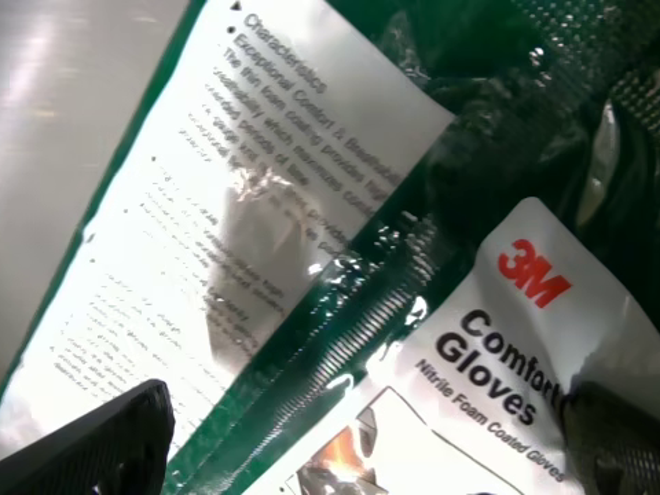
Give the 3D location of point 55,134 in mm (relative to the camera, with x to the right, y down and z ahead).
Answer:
(-69, -29, 118)

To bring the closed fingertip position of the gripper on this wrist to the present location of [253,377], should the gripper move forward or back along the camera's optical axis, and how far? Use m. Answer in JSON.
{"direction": "forward", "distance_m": 0.018}

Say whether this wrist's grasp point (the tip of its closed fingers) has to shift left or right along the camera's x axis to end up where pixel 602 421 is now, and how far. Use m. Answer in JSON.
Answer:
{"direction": "right", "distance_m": 0.042}

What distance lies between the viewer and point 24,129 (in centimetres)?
12.1

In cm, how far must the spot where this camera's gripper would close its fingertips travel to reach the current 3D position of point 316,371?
1.4

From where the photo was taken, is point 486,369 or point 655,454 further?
point 486,369

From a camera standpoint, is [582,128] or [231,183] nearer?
[582,128]

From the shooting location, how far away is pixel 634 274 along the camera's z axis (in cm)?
8.0

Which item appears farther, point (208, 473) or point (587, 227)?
point (208, 473)

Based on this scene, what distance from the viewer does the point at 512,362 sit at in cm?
8.8

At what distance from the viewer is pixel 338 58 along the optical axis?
0.290 feet

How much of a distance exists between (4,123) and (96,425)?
0.090 meters

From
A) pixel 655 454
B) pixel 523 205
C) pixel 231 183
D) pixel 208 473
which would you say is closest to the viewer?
pixel 655 454

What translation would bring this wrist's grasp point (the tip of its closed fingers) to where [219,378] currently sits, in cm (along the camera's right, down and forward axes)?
(-3.5, 0.0, 2.3)

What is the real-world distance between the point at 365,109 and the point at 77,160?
0.251 ft

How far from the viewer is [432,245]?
0.089 meters

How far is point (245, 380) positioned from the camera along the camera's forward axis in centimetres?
11.4

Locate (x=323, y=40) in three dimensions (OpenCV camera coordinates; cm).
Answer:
(-0.1, -4.1, 8.8)

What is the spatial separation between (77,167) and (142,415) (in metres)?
0.067

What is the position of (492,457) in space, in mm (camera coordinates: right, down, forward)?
(35, 45, 93)

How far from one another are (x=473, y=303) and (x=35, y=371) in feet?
0.448

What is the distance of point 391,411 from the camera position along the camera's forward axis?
3.86 inches

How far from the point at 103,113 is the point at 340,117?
6.0 cm

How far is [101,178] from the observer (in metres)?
0.117

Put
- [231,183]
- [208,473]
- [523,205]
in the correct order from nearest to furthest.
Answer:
1. [523,205]
2. [231,183]
3. [208,473]

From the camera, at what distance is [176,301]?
4.62 inches

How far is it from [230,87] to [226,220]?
0.096 ft
